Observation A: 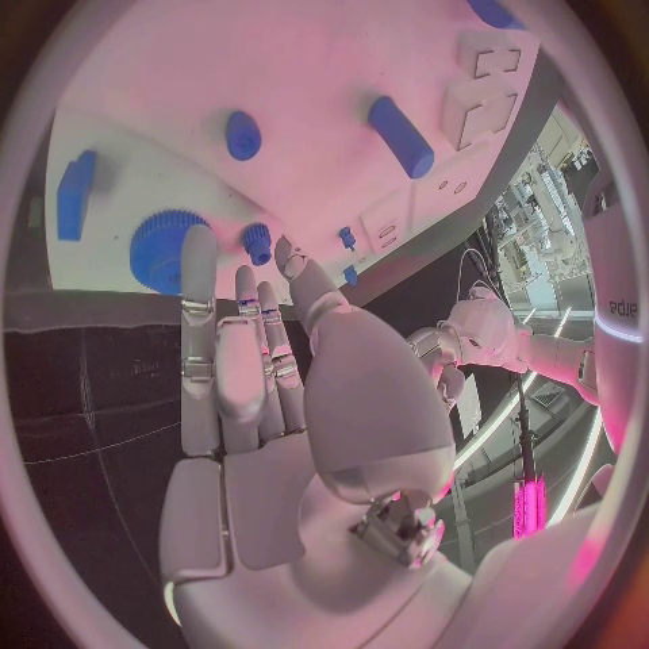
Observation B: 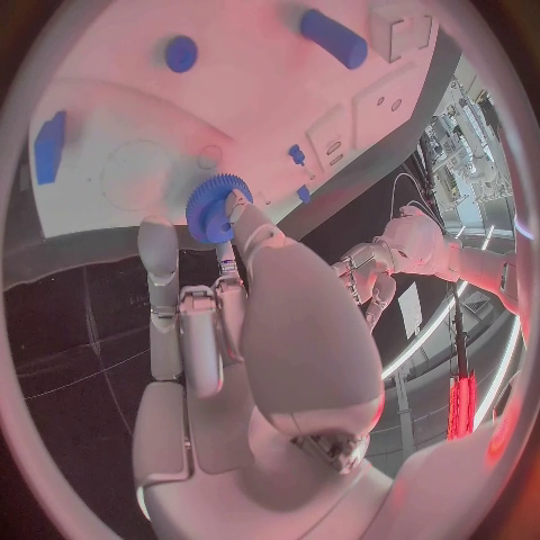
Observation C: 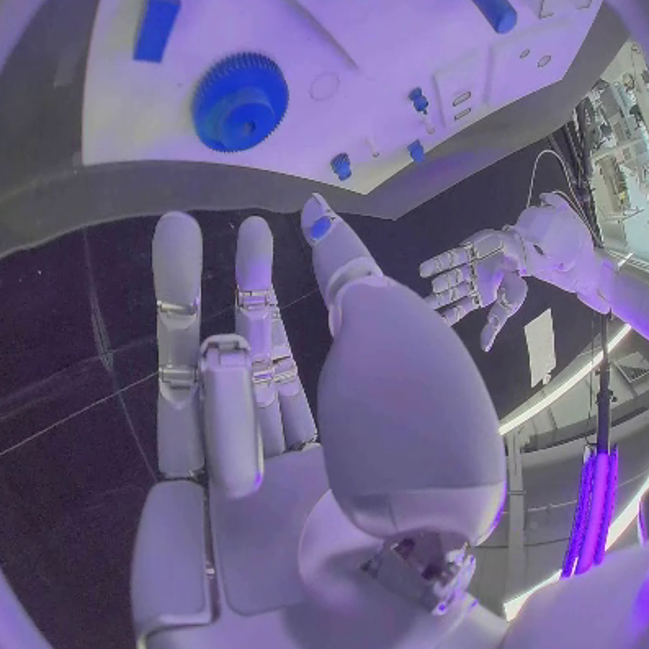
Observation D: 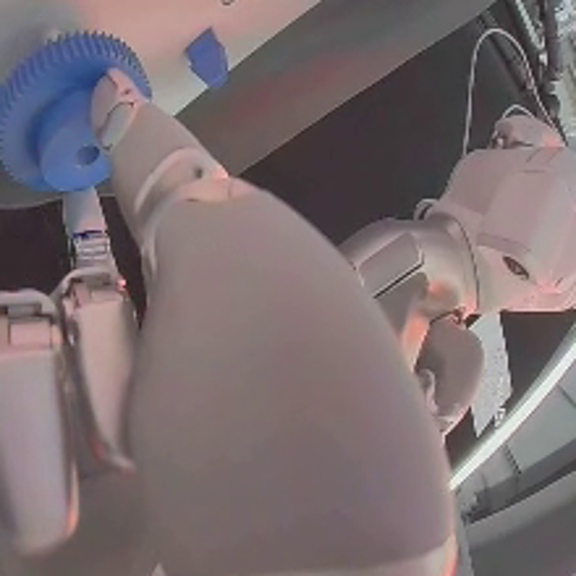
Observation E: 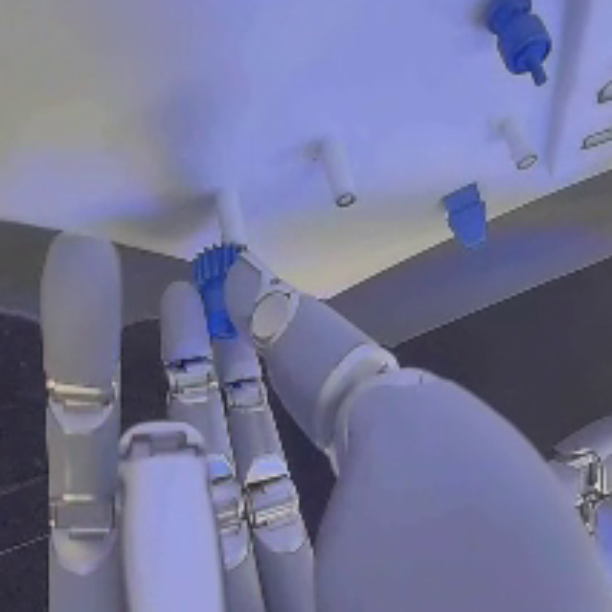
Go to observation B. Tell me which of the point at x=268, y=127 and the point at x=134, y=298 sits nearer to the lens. The point at x=268, y=127
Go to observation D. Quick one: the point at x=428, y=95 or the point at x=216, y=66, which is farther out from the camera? The point at x=428, y=95
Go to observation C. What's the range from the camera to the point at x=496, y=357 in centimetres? 92.1 cm
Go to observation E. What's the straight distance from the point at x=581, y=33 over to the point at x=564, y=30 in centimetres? 0.8 cm
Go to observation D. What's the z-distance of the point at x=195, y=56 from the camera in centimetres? 17.8 cm
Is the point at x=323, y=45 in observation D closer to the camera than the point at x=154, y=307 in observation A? No
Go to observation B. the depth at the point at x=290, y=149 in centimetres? 16.0 cm
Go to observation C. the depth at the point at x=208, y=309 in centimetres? 62.6 cm
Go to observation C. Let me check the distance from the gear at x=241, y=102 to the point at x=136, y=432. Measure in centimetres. 67.4 cm
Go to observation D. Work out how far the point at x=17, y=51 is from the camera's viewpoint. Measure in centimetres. 9.8 cm
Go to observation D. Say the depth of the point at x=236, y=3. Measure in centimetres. 17.0 cm
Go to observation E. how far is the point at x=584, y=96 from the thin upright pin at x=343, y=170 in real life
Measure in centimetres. 9.8 cm
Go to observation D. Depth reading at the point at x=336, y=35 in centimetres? 29.5 cm
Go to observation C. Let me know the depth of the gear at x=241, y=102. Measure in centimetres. 9.2 cm
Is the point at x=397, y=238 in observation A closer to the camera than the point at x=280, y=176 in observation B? No
